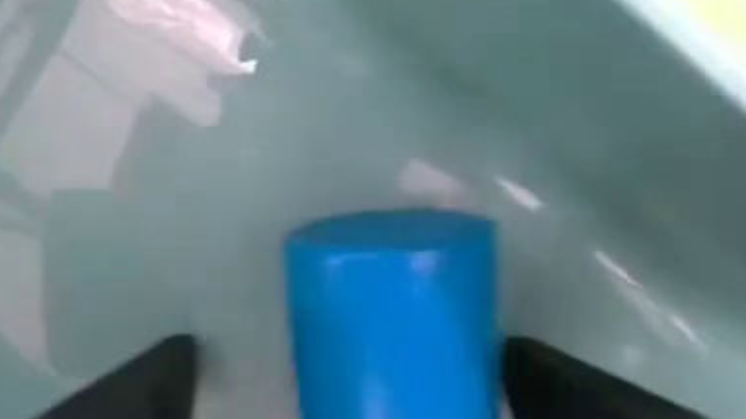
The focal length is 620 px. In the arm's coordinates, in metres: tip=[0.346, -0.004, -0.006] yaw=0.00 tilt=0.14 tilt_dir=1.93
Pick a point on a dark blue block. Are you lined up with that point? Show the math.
Dark blue block: pixel (394, 386)
Going straight down, the gripper lands at: (358, 358)
Error right in the picture: about 0.004 m
Error up in the picture: about 0.002 m
Picture right, in the arm's axes = (cos(yaw), sin(yaw)) = (cos(0.00), sin(0.00)) = (1.000, 0.000)
Picture up, in the arm's axes = (-sin(yaw), cos(yaw)) = (0.000, 1.000)
Move = error right * picture right + error up * picture up = 0.004 * (1.000, 0.000) + 0.002 * (0.000, 1.000) = (0.004, 0.002) m
Goal = tip + move = (0.346, -0.004) + (0.004, 0.002) = (0.350, -0.002) m
Length of the move = sqrt(0.004^2 + 0.002^2) = 0.004 m
Lined up (within 0.02 m)? 0.004 < 0.02, so yes
